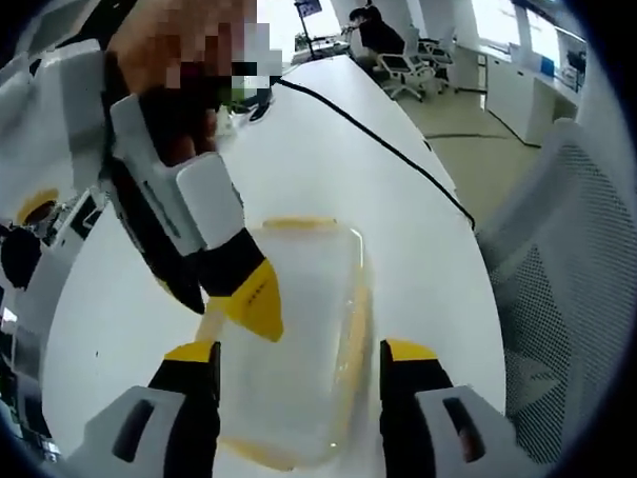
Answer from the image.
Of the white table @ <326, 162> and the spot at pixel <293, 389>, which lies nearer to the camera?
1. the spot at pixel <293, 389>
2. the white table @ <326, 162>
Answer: 1. the spot at pixel <293, 389>
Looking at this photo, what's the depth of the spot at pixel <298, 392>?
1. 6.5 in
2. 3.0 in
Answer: 1. 6.5 in
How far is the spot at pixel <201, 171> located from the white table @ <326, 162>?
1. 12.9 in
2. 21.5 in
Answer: 1. 12.9 in
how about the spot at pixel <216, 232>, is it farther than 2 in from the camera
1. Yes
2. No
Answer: 1. Yes
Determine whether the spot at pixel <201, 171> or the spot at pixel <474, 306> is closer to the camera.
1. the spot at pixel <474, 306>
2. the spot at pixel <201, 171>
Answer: 2. the spot at pixel <201, 171>
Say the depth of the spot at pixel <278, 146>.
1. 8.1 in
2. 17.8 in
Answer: 2. 17.8 in
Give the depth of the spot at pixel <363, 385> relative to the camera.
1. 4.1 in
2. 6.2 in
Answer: 2. 6.2 in
